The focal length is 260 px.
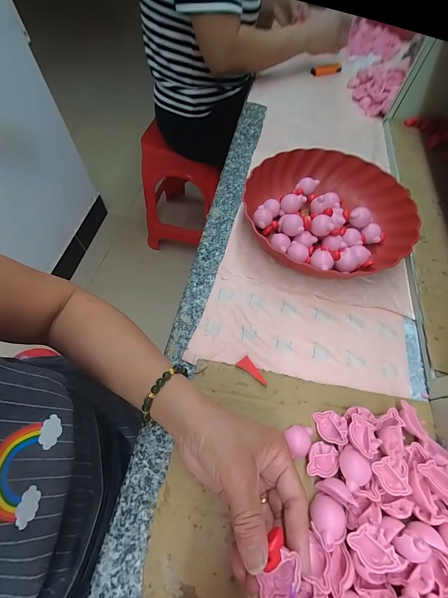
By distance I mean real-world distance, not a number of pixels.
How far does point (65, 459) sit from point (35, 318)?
0.139 m

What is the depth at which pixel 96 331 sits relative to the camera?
0.280 m

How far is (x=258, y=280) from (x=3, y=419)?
29.6cm

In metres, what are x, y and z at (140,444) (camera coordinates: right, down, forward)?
(-0.085, 0.148, 0.269)

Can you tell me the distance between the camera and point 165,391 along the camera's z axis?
0.245 meters

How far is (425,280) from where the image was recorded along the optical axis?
14.36 inches

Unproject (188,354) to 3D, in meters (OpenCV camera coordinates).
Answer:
(-0.042, 0.066, 0.312)

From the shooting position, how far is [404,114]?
1.860 feet

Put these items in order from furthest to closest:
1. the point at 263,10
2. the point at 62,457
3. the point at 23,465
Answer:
the point at 263,10, the point at 62,457, the point at 23,465

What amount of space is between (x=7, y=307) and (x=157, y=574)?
266mm

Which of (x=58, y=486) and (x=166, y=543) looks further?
(x=166, y=543)

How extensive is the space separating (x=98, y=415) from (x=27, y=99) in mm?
1203

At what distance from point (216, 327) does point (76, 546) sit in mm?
255

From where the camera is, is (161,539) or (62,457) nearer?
(62,457)

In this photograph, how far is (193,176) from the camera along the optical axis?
1020mm

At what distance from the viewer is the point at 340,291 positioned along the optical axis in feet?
1.196

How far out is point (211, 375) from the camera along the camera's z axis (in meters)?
0.300

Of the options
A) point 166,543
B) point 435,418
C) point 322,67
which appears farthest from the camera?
point 322,67

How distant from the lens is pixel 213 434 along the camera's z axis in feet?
0.684

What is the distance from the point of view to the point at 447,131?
1.748 ft

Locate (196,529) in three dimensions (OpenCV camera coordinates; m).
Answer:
(-0.024, 0.205, 0.236)

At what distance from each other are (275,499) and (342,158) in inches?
19.26

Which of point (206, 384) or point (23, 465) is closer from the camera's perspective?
point (23, 465)
